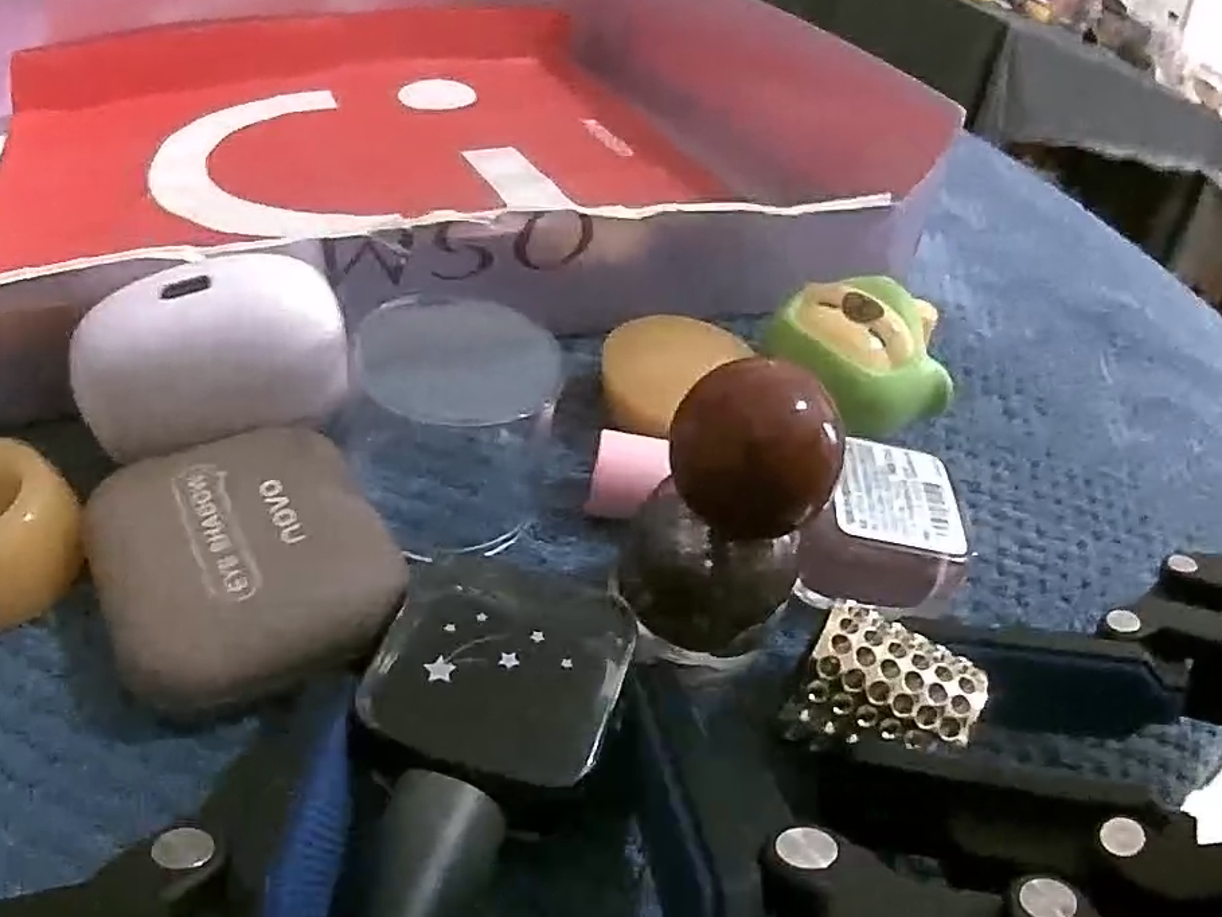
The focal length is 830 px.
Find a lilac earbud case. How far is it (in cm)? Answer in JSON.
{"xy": [209, 354], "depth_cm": 13.2}
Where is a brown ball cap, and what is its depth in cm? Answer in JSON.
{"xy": [746, 461], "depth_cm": 11.0}
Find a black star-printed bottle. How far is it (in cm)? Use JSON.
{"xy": [498, 690], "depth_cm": 11.1}
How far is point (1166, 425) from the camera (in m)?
0.221
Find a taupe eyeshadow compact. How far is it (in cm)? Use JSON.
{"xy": [242, 569], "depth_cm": 12.3}
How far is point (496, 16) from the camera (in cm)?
34.3
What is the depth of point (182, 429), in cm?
13.8
